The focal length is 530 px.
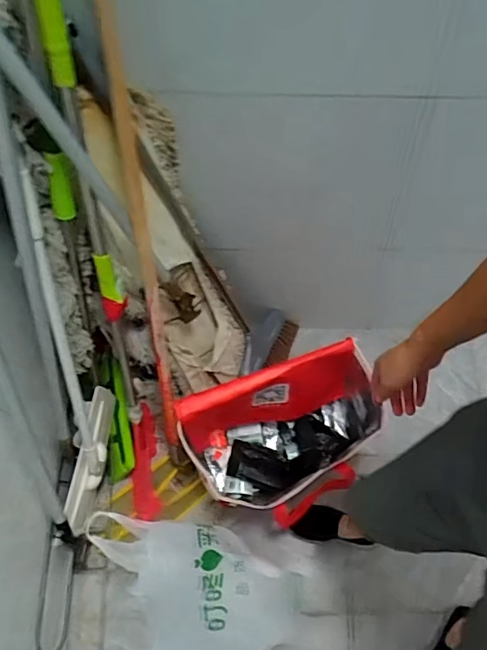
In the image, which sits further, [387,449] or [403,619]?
[387,449]

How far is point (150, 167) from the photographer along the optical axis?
1.018 m

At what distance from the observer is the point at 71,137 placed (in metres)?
0.816

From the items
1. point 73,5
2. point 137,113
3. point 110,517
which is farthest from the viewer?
point 110,517

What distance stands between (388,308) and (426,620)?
0.862 m

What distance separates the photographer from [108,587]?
124.1 centimetres

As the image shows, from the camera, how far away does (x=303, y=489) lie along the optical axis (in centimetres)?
109.6

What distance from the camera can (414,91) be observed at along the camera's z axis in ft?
3.049

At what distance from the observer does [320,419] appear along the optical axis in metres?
1.386

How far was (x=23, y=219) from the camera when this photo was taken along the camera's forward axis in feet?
2.959

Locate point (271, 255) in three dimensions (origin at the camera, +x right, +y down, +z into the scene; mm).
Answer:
(74, -162, 1328)

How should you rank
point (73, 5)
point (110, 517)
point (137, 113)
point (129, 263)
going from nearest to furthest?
point (73, 5) → point (137, 113) → point (129, 263) → point (110, 517)

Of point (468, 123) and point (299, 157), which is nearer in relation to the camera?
point (468, 123)

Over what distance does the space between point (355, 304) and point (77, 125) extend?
0.917m

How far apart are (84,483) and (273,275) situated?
0.692m

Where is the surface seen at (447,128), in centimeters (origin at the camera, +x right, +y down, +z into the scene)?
(39.3, -36.8, 103.1)

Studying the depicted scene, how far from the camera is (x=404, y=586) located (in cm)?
120.1

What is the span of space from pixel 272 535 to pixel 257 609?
234mm

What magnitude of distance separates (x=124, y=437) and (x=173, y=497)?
20.1cm

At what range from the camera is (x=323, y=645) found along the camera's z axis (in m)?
1.104

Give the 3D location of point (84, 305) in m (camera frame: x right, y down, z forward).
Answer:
(-0.308, -0.030, 1.096)

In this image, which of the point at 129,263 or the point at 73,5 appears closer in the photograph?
the point at 73,5

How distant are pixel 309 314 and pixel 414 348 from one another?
3.069 feet
